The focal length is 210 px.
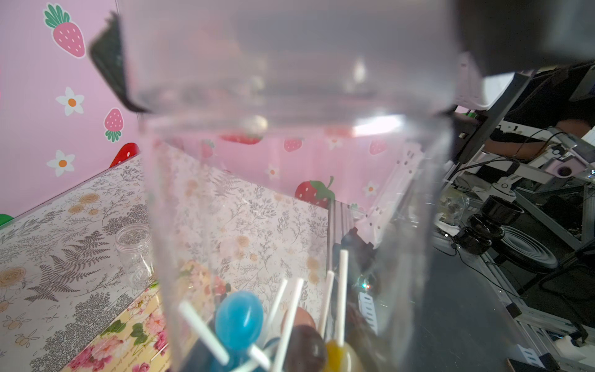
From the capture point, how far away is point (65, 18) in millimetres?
477

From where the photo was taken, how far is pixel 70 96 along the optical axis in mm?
521

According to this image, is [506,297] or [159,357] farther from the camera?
[506,297]

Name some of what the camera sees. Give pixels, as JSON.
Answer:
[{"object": "candies", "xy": [238, 318]}]

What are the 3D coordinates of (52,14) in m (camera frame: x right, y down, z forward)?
(-0.519, -0.368, 0.454)

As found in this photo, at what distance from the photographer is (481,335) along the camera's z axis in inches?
19.17

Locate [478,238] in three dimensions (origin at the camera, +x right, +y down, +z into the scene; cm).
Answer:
(63.5, 14.3, 69.8)

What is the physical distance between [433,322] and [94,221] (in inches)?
32.84

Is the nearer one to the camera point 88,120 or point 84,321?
point 84,321

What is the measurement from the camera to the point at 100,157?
0.628 metres

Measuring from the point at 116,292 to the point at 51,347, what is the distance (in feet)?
0.315

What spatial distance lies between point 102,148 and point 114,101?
13.7cm

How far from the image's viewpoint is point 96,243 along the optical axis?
0.457 m

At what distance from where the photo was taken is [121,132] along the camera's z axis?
2.206 feet

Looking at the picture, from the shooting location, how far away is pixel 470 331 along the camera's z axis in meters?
0.488

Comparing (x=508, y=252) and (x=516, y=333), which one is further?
(x=508, y=252)

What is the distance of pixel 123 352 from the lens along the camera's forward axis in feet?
1.068

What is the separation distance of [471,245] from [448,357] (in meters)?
0.432
